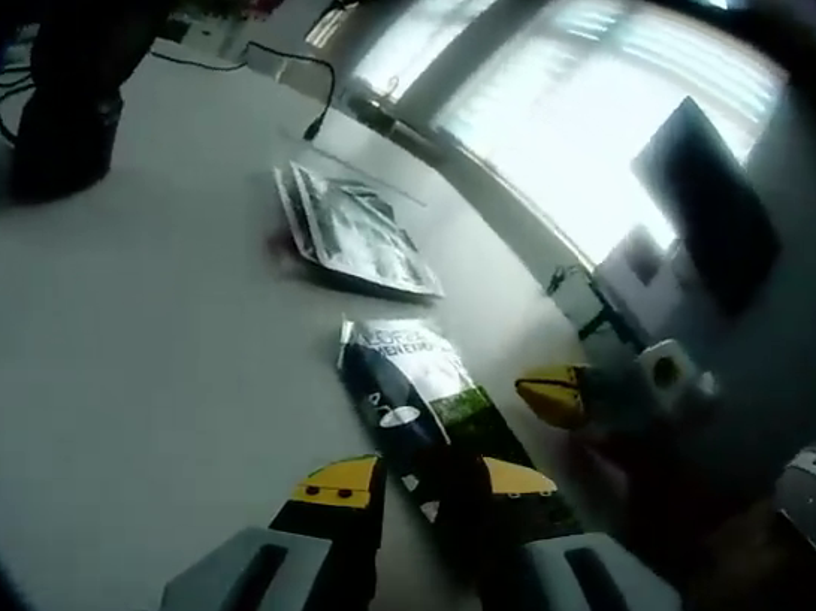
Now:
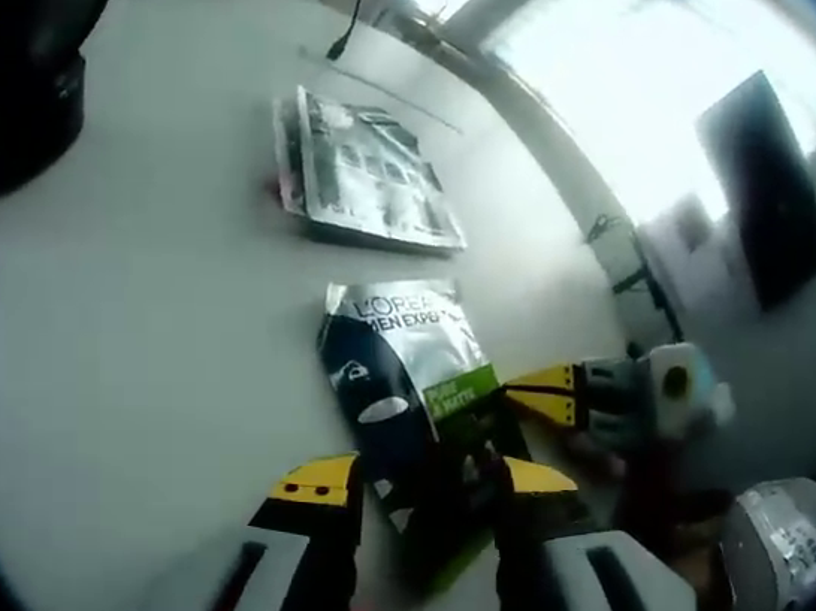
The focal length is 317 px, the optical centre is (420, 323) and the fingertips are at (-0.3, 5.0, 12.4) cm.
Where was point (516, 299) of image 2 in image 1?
[493, 340]
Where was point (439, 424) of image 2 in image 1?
[448, 430]
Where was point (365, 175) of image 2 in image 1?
[357, 235]
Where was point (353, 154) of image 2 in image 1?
[344, 218]
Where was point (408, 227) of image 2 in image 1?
[397, 278]
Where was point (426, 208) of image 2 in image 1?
[407, 263]
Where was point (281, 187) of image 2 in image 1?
[294, 237]
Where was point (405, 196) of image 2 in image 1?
[390, 254]
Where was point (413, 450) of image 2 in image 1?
[430, 450]
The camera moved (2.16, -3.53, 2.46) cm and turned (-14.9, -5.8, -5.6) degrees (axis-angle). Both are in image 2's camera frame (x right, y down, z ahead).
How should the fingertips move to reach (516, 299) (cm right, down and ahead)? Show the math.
Same point in image 1: (493, 340)
Lens distortion: small
With the camera's turn undone = (493, 340) rotated by (14.9, 5.8, 5.6) degrees = (531, 265)
Disparity in y = 265 - 299 = -34 px
Pixels from centre = 265 - 323 = -58 px
Depth = (focal length × move down - pixels from centre × move ahead) / disparity = (317 × (-3.53) - (-58) × 2.46) / (-34) = (-1119.01 - (-142.68)) / (-34) = -976.33 / (-34) = 28.7 cm
Right of the camera ≈ 9.0 cm
Down from the camera ≈ -2.3 cm
Offset = (right, down, depth) - fingertips = (9.0, -2.3, 28.7) - (-0.3, 5.0, 12.4) = (9.3, -7.3, 16.3) cm
Is that point where the fingertips would close? no
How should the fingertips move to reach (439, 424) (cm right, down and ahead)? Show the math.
Same point in image 1: (448, 430)
Lens distortion: small
With the camera's turn undone = (448, 430) rotated by (14.9, 5.8, 5.6) degrees = (472, 348)
Disparity in y = 348 - 424 = -76 px
Pixels from centre = 348 - 323 = 25 px
Depth = (focal length × move down - pixels from centre × move ahead) / disparity = (317 × (-3.53) - 25 × 2.46) / (-76) = (-1119.01 - 61.5) / (-76) = -1180.51 / (-76) = 15.5 cm
Right of the camera ≈ 0.9 cm
Down from the camera ≈ 5.1 cm
Offset = (right, down, depth) - fingertips = (0.9, 5.1, 15.5) - (-0.3, 5.0, 12.4) = (1.2, 0.1, 3.1) cm
Is that point where the fingertips would close? no
